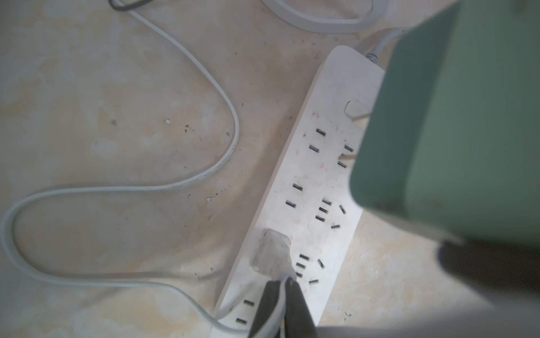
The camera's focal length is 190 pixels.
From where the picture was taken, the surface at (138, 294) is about 13.6 cm away.
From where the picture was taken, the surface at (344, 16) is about 15.7 cm away.
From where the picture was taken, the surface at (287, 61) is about 15.0 cm away.
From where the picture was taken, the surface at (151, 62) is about 13.3 cm away.
